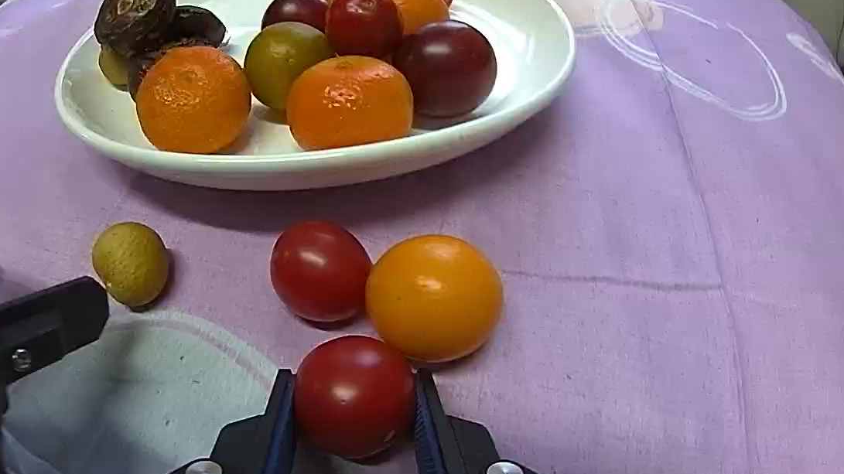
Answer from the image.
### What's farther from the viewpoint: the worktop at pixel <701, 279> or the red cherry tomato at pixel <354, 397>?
worktop

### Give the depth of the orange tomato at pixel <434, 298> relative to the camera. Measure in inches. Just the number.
4.5

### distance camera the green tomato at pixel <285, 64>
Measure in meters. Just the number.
0.166

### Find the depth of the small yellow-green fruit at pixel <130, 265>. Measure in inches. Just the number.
5.3

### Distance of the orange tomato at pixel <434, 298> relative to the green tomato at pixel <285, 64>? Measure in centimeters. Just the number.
10.8

